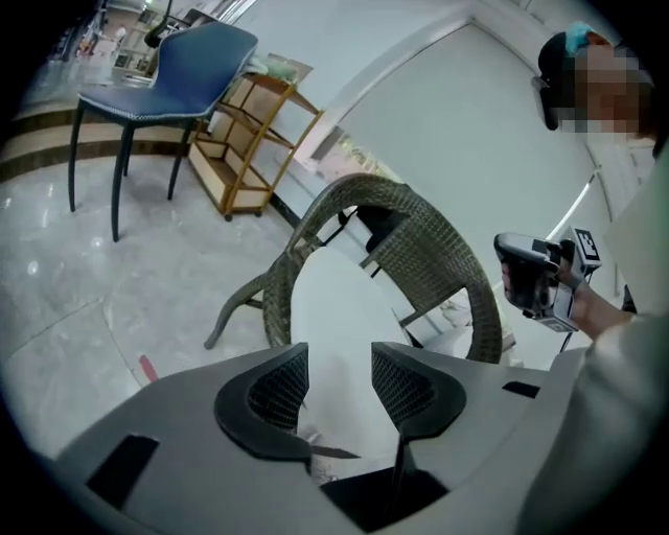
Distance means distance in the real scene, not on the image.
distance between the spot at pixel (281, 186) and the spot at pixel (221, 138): 60.7 centimetres
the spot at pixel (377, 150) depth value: 90.4 centimetres
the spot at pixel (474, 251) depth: 91.2 centimetres
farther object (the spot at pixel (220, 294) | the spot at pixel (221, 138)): The spot at pixel (221, 138)
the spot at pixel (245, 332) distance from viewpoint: 46.7 centimetres
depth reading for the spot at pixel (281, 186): 100.1 centimetres
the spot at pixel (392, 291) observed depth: 101.3 centimetres
